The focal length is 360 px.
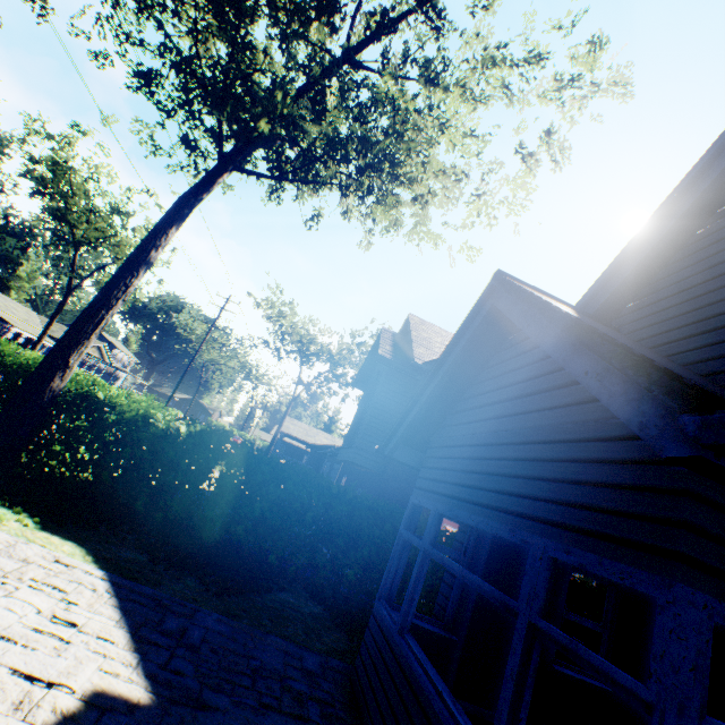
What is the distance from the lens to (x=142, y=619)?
4.37 meters

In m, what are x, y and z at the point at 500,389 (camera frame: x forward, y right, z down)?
(4.43, 1.68, 0.33)

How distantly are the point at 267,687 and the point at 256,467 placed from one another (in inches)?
180

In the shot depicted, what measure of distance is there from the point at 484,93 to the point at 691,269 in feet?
35.7

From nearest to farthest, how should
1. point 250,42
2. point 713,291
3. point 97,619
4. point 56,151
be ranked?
point 713,291 → point 97,619 → point 250,42 → point 56,151

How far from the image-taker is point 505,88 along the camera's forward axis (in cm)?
1053

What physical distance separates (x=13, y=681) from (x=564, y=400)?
16.7 feet

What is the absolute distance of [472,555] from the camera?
551cm

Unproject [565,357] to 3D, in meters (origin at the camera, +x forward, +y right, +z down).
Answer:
(2.56, 1.44, -0.04)

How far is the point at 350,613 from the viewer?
286 inches

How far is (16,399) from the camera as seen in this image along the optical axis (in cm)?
719

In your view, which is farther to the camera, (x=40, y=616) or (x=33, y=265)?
(x=33, y=265)

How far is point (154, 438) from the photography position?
7840 mm

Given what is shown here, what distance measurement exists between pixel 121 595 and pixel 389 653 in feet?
11.4

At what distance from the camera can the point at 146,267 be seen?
8.70 m

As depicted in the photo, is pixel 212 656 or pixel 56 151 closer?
pixel 212 656

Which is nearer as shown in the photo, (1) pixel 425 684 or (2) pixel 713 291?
(1) pixel 425 684

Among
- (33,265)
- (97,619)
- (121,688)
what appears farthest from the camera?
(33,265)

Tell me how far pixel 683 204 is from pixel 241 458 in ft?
27.6

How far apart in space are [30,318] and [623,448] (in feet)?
213

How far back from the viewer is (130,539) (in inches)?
256

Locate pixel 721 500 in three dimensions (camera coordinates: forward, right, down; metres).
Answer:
(1.96, 1.94, 0.75)

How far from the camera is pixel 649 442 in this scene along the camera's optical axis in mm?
1676
